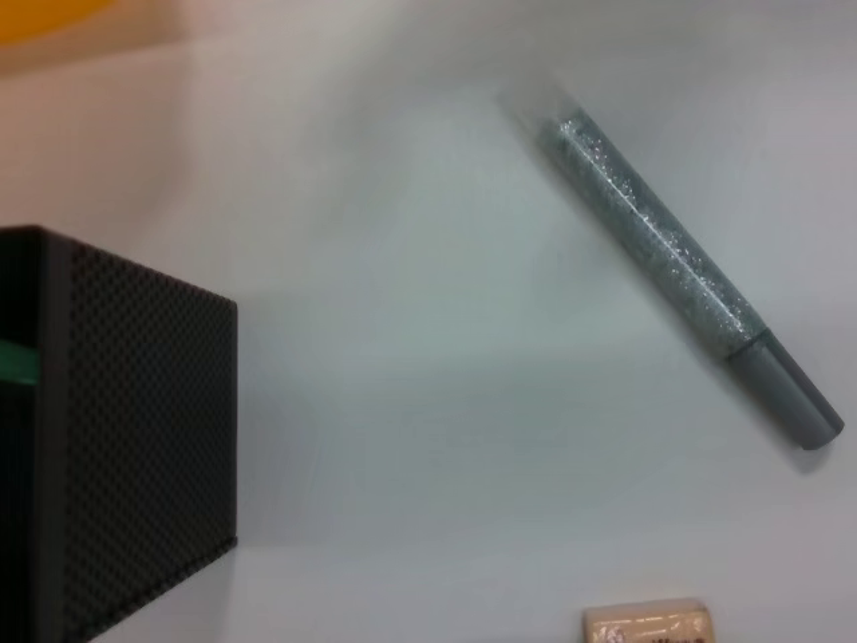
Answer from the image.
1. gripper aperture needed for the glittery grey pen-shaped stick? In mm, please.
16
2. How far back from the lens is the glittery grey pen-shaped stick? In mm, please.
221
3. longest dimension the glittery grey pen-shaped stick
In mm, please.
131
